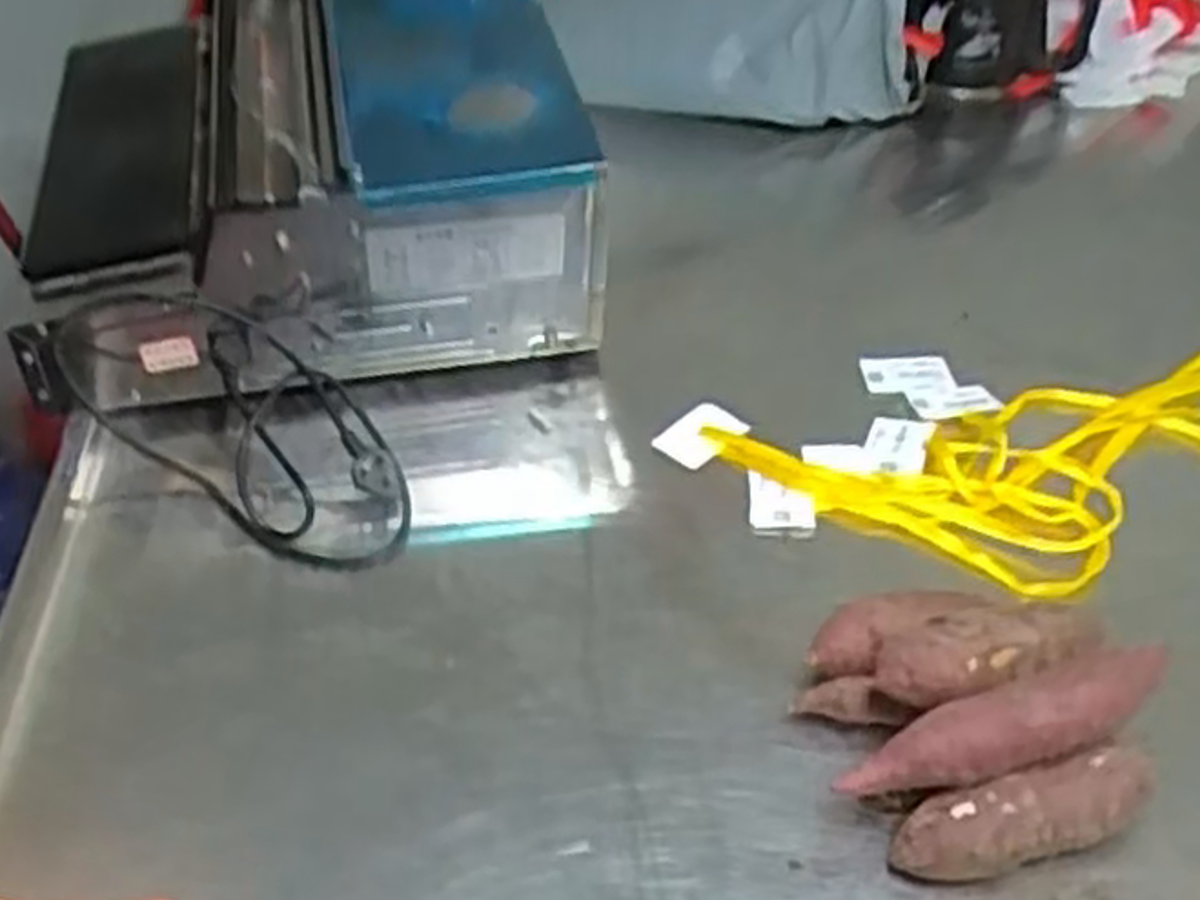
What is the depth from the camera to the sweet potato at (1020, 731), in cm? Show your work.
Edge pixels: (835, 787), (1164, 668)
Real size across the view ≈ 17.6 cm
Size in the image = sqrt((1164 - 835)^2 + (787 - 668)^2) = 350 px
Focal length ≈ 1250 px
Distance = focal length * real size / size in the image = 1250 * 17.6 / 350 = 62.9 cm
